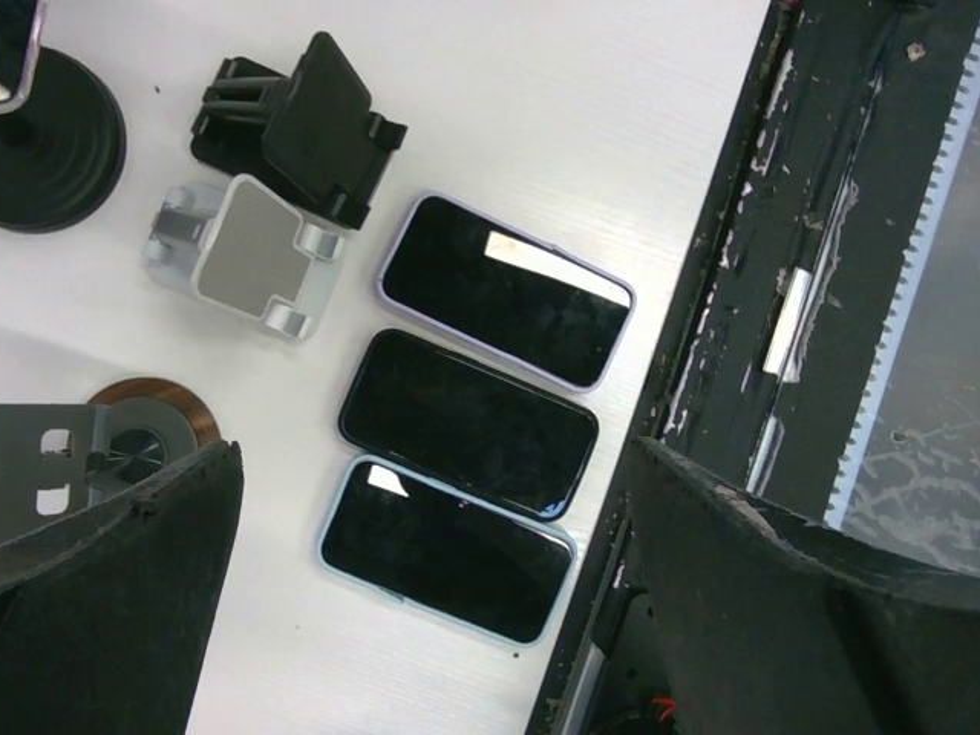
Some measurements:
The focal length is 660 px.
* **required jaw opening for the lavender-edged phone at (476, 279) (meters):** 0.074
* **the lavender-edged phone at (476, 279) longest dimension (meters):** 0.149
